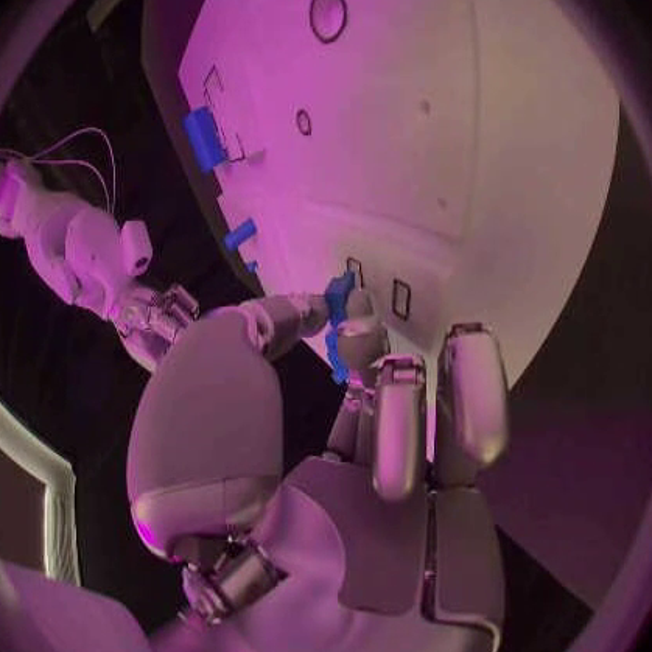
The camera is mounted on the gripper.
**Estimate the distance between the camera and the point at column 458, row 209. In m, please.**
~0.069 meters

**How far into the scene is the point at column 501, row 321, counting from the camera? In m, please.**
~0.076 meters

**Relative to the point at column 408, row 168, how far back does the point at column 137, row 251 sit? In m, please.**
~0.107 meters

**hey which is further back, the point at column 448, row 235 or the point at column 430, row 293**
the point at column 430, row 293

